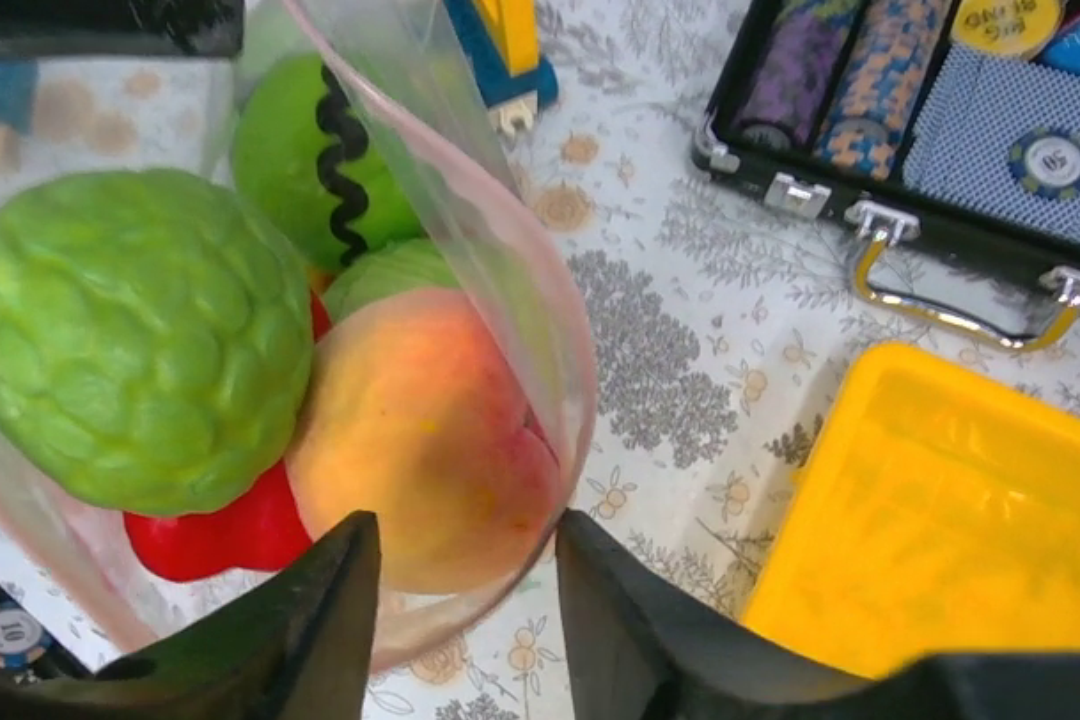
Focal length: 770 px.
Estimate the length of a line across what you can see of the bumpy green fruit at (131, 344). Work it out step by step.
Real size ≈ 6.8 cm
Endpoints: (123, 173), (140, 513)
Size in pixels = √((140 − 123)² + (513 − 173)²) = 340 px
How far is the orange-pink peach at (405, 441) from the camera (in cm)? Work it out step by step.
Real size ≈ 7.0 cm
Endpoints: (346, 320), (476, 586)
Size in pixels = √((476 − 346)² + (586 − 320)²) = 296 px
Depth = focal length × real size ÷ size in pixels = 770 × 7.0 ÷ 296 = 18.2 cm
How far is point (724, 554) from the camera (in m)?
0.377
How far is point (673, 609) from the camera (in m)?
0.094
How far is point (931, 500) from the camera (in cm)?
37.2
